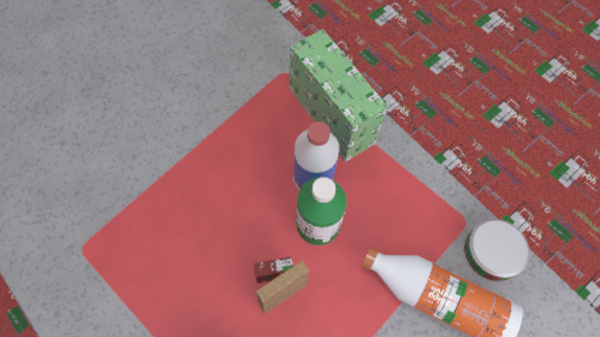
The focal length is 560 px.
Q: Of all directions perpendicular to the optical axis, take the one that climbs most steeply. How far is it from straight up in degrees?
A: ~67°
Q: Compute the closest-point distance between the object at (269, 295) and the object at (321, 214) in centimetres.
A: ~5.1cm
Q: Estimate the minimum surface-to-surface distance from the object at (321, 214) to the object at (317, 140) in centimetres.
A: ~1.0cm
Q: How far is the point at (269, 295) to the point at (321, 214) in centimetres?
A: ~12.2cm
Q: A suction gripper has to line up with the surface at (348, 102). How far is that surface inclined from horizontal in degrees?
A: ~0°
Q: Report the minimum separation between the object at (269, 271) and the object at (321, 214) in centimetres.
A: ~4.0cm
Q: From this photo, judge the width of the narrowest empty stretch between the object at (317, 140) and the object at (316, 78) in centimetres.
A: ~2.6cm
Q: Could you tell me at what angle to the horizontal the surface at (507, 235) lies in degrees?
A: ~0°
